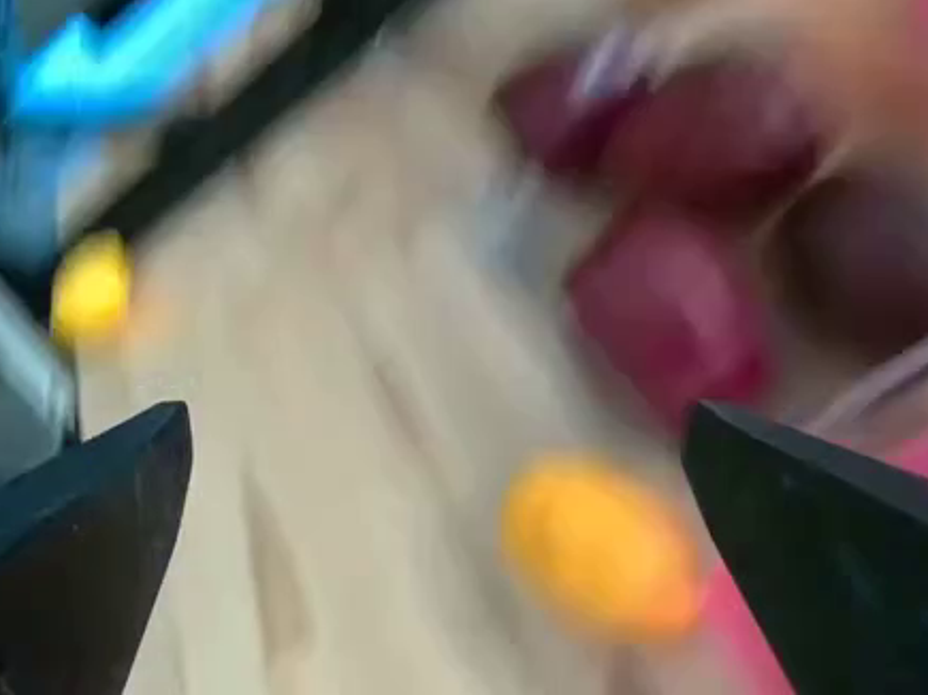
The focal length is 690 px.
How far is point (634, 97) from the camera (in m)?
0.308
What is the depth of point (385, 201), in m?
0.440
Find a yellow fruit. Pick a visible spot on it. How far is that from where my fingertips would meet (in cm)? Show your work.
Where the fingertips would meet: pixel (455, 432), depth ≈ 10.9 cm
Yellow fruit: pixel (90, 297), depth ≈ 50.4 cm
Forward = object depth − fingertip depth = 50.4 − 10.9 = 39.5 cm
Right of the fingertips ≈ -22.8 cm
Down from the fingertips ≈ -3.1 cm
Total distance = √(forward² + right² + down²) = √(39.5² + (-22.8)² + (-3.1)²) = 45.7 cm
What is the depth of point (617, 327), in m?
0.259
